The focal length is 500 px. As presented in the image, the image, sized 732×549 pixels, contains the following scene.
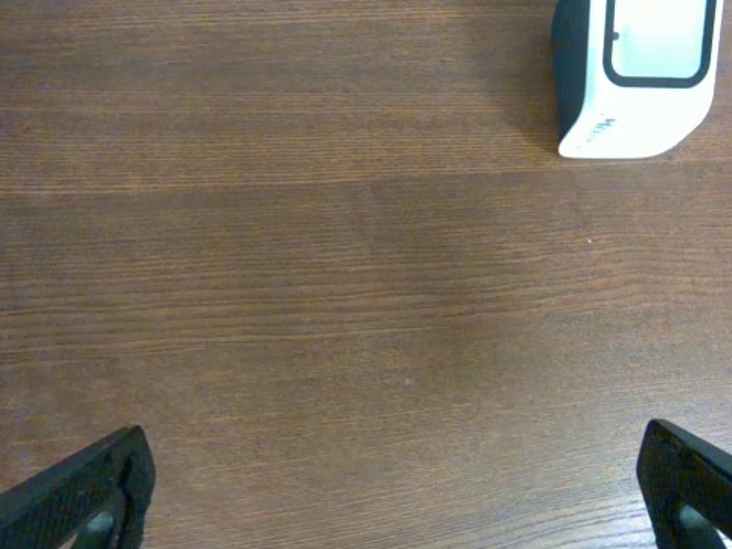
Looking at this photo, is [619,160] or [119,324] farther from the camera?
[619,160]

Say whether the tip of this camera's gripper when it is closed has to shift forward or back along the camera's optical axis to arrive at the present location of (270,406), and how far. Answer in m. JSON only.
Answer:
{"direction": "forward", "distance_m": 0.226}

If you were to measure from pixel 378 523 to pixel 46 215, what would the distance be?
0.951ft

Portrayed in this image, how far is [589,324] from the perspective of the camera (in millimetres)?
342

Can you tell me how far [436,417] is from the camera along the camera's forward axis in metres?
0.33

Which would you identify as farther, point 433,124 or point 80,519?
point 433,124

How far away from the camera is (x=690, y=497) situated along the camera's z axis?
7.2 cm

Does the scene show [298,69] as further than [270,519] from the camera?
Yes

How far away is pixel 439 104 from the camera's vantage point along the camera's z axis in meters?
0.36

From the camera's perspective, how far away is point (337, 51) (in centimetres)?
35.9

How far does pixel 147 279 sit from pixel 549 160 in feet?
0.95

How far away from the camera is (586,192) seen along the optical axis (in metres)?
0.35

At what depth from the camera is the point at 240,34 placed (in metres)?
0.36

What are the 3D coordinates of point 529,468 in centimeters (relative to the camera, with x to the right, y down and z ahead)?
(11.0, 13.1, 32.4)

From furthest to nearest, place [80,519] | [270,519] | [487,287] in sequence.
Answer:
[487,287] > [270,519] > [80,519]

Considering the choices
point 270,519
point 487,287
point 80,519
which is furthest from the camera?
point 487,287

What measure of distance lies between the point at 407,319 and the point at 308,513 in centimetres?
13.8

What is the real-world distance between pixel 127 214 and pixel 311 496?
0.713 feet

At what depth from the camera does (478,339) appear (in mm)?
335

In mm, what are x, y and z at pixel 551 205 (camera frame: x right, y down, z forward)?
(135, -51, 352)

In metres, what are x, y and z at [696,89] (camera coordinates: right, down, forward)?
(0.207, -0.117, 0.295)

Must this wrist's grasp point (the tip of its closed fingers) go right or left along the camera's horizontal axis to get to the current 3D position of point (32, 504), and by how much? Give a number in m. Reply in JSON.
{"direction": "left", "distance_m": 0.053}

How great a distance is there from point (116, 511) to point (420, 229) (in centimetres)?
27.7

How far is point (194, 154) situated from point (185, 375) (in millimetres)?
146

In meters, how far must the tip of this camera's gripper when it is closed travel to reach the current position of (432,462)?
0.25

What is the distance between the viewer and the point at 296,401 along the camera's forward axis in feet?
1.06

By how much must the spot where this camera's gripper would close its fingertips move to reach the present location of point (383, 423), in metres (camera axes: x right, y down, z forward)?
(0.006, 0.063, 0.229)
